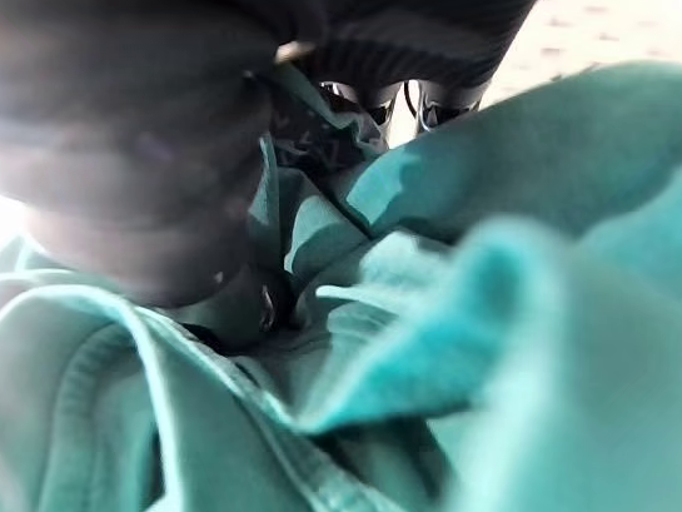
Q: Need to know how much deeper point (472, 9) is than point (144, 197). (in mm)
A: 44
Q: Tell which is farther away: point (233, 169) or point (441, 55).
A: point (441, 55)
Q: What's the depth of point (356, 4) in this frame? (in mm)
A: 78
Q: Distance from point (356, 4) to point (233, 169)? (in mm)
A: 39
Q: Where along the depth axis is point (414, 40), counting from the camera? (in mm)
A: 108
